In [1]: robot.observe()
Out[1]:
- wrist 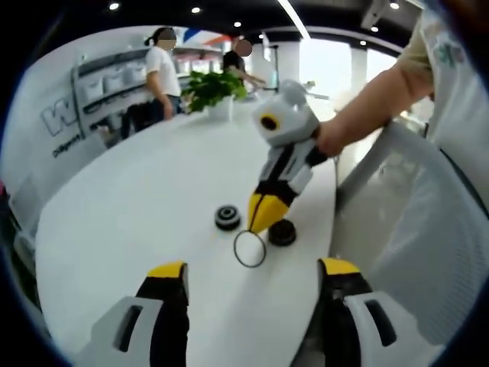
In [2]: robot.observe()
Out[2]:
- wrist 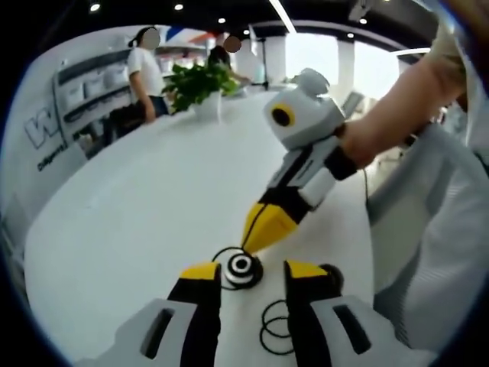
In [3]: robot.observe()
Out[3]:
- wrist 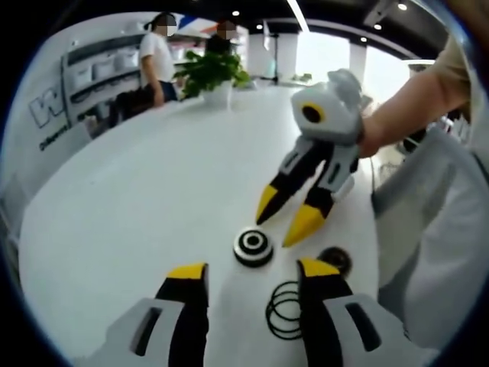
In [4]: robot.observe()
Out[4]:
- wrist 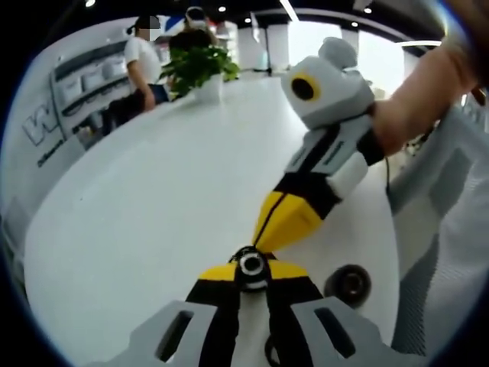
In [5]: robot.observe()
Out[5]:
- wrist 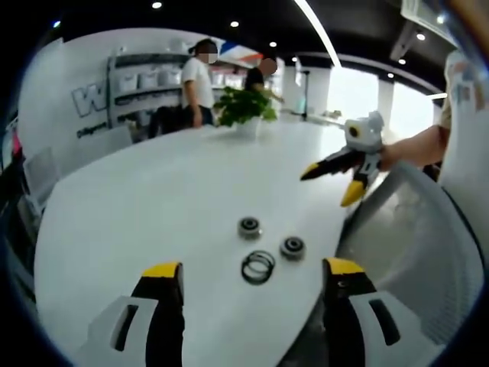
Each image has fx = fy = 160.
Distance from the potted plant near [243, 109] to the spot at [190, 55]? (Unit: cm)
about 190 cm
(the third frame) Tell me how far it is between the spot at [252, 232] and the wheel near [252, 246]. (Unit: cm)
about 2 cm
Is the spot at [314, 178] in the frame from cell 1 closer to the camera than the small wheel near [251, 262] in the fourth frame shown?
nope
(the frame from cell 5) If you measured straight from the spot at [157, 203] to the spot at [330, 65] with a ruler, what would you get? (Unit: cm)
about 537 cm
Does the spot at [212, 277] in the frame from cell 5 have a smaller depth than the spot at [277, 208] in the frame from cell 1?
nope
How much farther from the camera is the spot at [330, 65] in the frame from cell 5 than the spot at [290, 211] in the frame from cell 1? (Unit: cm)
305 cm
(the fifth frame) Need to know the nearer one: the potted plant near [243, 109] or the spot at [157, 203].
the spot at [157, 203]
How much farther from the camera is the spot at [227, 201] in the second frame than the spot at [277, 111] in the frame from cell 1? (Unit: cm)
9 cm
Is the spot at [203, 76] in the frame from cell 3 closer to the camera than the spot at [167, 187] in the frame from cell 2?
nope
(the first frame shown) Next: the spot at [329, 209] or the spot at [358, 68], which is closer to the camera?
the spot at [329, 209]
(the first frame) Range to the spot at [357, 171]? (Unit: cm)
about 27 cm
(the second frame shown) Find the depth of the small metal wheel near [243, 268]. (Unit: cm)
about 16 cm
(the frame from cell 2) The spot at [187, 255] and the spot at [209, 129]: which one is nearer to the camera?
the spot at [187, 255]
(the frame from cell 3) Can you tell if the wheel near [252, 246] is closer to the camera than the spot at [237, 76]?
yep
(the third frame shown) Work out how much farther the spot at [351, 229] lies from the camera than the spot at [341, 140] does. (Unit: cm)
about 3 cm
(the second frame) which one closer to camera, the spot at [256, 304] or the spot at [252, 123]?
the spot at [256, 304]
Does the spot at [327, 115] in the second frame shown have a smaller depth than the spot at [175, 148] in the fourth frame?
yep
